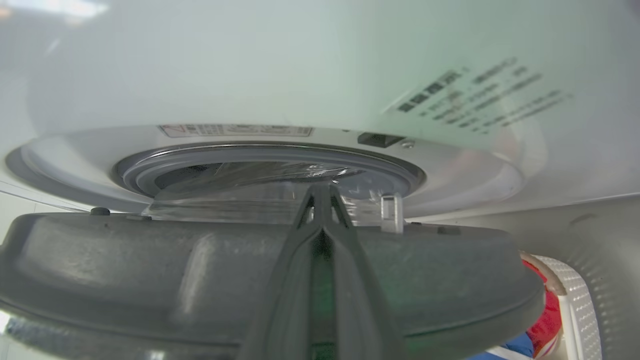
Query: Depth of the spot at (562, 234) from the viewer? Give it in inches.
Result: 16.4 in.
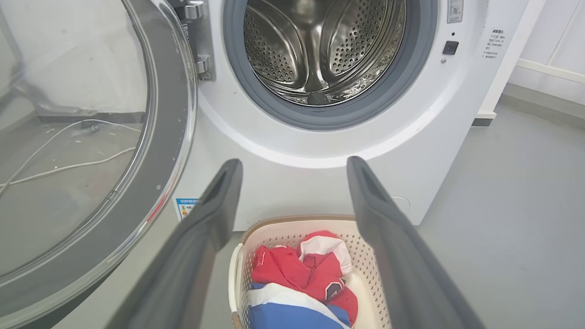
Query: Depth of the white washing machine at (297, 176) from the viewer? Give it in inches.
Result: 22.0 in.
